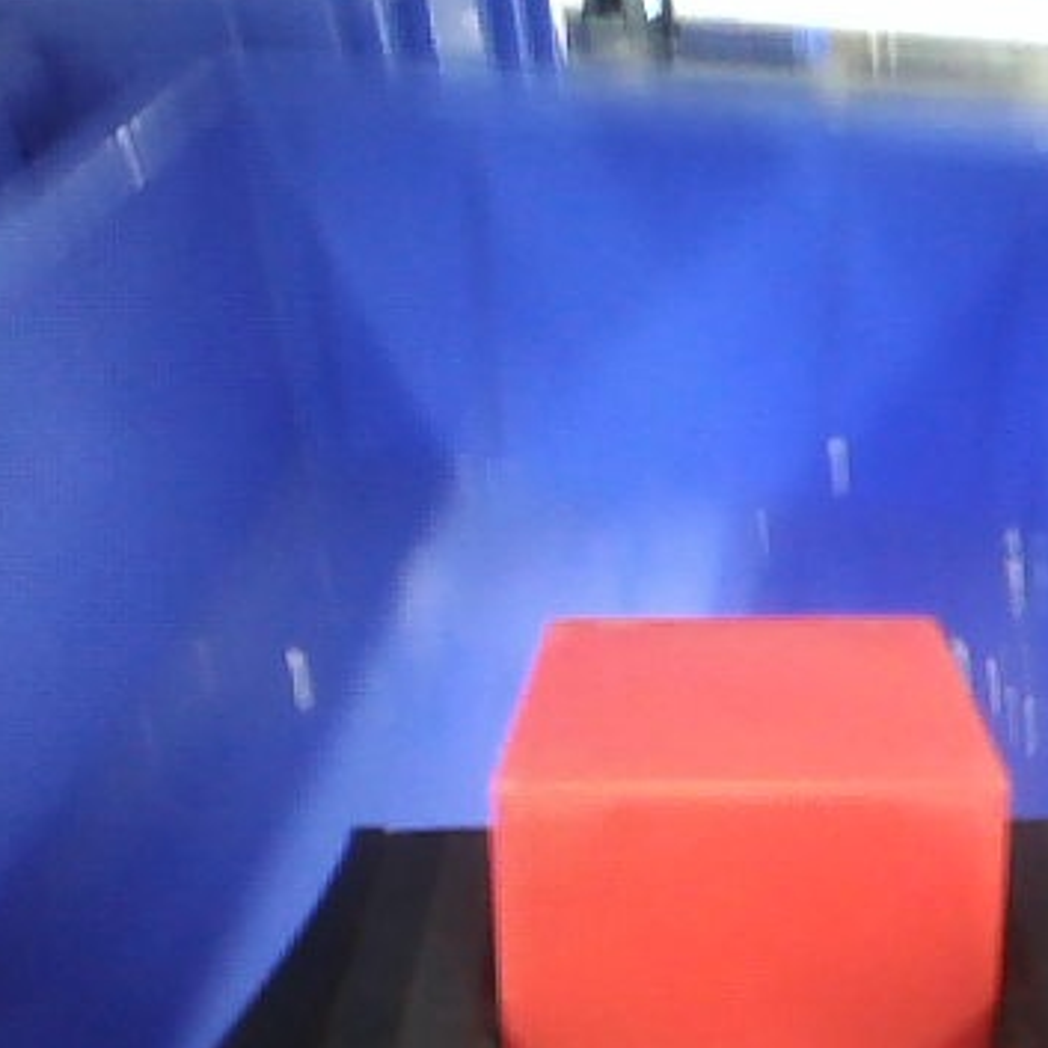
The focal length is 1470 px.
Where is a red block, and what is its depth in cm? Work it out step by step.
Pixel: (755, 811)
Endpoints: (497, 918), (1001, 918)
Apparent size = 1001 - 497 = 504 px
Physical size ≈ 3.4 cm
Distance from the camera = focal length × physical size / apparent size = 1470 × 3.4 / 504 = 9.9 cm
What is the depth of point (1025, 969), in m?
0.097
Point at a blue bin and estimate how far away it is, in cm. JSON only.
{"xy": [215, 473], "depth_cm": 55.1}
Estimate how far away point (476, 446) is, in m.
0.620
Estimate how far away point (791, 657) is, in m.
0.119
